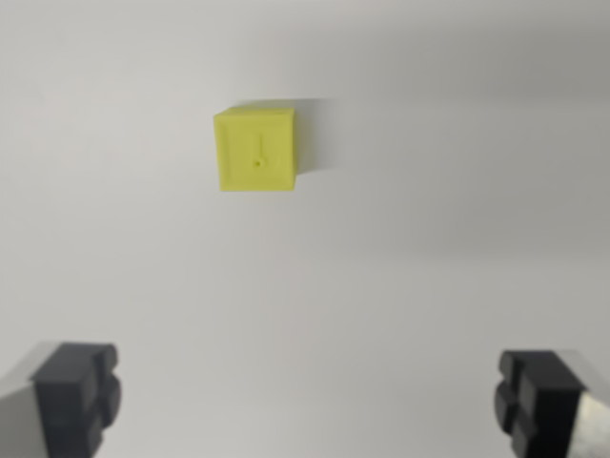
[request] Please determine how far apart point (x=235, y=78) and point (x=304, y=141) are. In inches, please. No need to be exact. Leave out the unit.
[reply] 3
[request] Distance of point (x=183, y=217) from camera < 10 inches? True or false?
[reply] false
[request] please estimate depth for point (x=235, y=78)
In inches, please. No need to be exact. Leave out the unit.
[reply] 15
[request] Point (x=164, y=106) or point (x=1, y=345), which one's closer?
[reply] point (x=164, y=106)
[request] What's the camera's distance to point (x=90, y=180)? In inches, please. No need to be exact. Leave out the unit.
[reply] 16
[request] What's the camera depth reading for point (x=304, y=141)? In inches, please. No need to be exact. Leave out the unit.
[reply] 15
